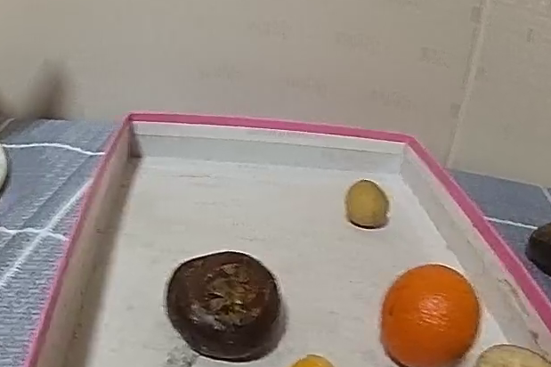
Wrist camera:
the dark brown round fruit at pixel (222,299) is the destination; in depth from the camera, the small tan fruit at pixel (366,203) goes closer
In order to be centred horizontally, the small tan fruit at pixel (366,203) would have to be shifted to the left.
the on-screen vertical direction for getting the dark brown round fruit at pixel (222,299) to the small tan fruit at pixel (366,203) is up
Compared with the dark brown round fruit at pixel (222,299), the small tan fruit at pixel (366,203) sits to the right in the photo.
